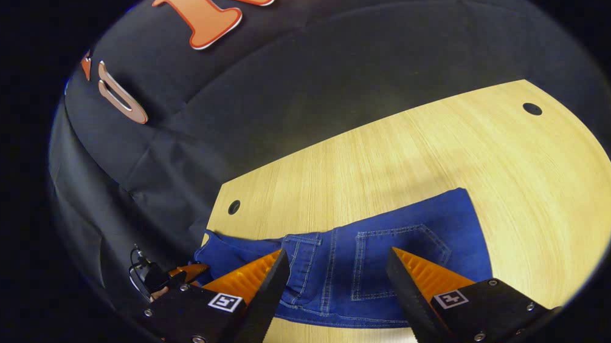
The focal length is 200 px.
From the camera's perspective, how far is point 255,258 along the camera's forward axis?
35.2cm

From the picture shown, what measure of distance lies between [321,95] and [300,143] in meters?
0.176

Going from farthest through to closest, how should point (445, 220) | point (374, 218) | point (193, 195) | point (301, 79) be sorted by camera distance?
1. point (193, 195)
2. point (301, 79)
3. point (374, 218)
4. point (445, 220)

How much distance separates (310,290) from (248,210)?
337mm

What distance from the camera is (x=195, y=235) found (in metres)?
0.695

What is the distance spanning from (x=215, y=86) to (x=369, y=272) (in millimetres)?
478

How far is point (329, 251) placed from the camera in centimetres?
25.2

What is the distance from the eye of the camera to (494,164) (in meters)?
0.211

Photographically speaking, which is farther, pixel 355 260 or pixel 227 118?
pixel 227 118

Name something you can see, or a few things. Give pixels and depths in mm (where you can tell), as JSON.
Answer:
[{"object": "thin cable", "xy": [131, 260]}, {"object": "wooden table", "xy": [428, 149], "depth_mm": 312}]

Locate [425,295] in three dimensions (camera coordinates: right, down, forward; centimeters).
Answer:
(5.8, 7.3, 6.5)

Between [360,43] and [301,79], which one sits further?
[301,79]

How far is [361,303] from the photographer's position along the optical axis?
17.3cm

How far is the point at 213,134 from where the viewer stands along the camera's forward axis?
489 millimetres

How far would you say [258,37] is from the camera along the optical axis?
0.877 feet

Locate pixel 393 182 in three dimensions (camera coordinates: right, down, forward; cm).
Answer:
(15.5, 2.2, 31.7)

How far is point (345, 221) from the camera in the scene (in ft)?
1.062

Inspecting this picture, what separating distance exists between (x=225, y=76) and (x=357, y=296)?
484mm
